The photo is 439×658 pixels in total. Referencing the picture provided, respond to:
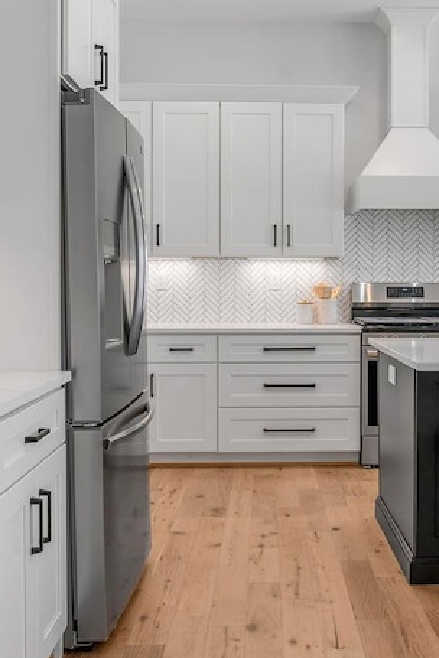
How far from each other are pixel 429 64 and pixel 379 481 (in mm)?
3049

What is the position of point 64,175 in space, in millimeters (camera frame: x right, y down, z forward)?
(-488, -490, 2624)

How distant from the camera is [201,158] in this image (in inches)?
212

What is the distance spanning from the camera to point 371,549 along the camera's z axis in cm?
364

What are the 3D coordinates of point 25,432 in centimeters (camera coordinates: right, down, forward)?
(-51, 27, 225)

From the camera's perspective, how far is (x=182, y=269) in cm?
578

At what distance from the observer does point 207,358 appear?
520cm

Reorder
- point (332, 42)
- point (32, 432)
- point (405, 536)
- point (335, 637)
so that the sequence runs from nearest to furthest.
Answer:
point (32, 432) < point (335, 637) < point (405, 536) < point (332, 42)

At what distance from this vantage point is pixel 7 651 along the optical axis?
2.10 metres

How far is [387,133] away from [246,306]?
1.56 metres

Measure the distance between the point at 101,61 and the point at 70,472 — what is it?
1607 millimetres

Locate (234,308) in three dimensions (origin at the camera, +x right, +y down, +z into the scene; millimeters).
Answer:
(113, -153, 5792)

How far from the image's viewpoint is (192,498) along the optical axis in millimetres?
4589

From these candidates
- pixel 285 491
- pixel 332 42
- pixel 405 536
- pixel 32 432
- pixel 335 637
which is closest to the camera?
pixel 32 432

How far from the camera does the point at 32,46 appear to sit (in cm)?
260

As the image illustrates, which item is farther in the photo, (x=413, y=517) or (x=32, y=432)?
(x=413, y=517)

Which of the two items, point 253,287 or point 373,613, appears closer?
point 373,613

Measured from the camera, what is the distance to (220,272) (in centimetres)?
577

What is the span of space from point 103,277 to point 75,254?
0.12 m

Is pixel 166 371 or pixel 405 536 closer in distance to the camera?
pixel 405 536

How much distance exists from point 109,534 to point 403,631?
3.41ft

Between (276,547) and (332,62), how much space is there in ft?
11.5

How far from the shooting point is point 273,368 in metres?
5.19
